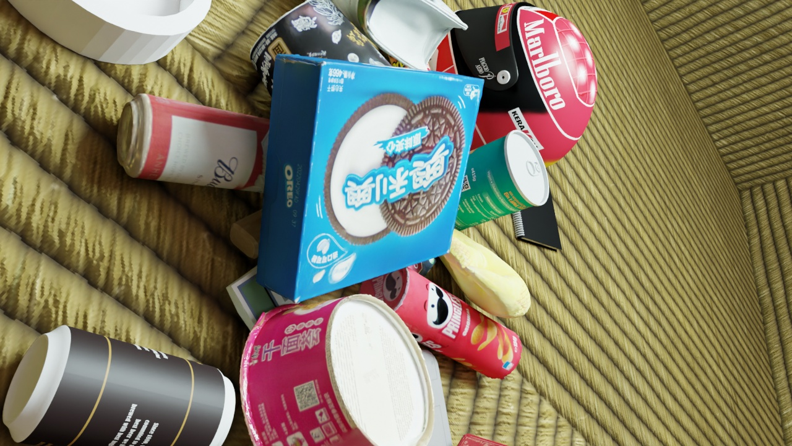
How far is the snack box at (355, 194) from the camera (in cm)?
53.4
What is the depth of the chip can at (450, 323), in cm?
67.4
